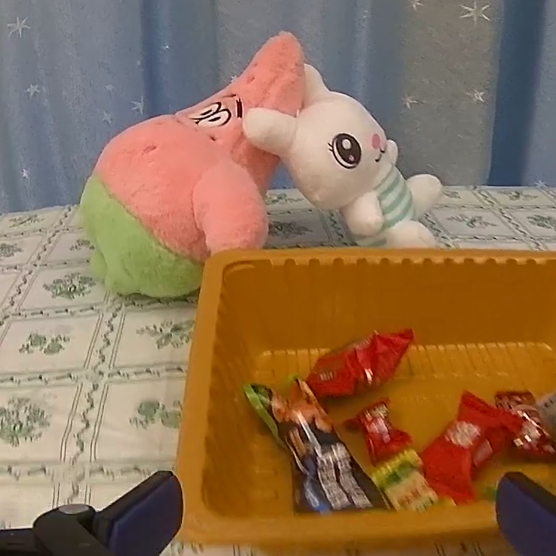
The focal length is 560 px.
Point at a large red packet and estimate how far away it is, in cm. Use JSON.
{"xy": [359, 362], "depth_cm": 32.6}
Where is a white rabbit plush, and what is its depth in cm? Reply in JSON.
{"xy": [347, 161], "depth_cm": 42.3}
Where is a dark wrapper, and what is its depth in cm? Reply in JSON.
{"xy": [324, 463], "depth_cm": 27.8}
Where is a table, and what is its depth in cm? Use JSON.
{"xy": [3, 394], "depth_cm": 33.0}
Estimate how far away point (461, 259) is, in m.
0.36
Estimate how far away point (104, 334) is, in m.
0.39
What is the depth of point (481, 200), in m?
0.64
